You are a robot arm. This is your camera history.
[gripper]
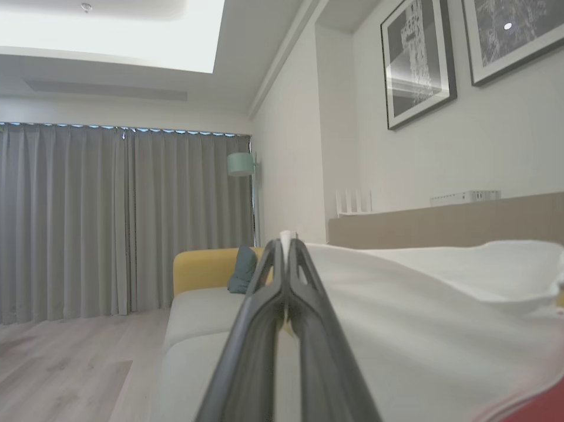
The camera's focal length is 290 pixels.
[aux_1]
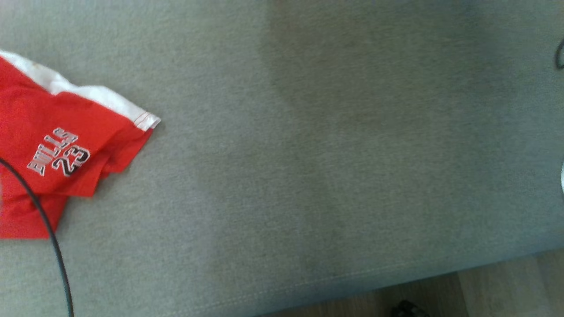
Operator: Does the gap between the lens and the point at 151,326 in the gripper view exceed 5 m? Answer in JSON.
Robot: {"result": false}
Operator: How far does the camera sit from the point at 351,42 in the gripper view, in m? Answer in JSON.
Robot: {"result_m": 1.97}
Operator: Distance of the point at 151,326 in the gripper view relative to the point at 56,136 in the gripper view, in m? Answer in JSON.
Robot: {"result_m": 2.29}
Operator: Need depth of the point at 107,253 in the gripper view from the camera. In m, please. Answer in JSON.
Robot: {"result_m": 3.08}
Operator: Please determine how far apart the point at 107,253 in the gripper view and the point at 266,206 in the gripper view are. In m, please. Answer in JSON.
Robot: {"result_m": 1.81}
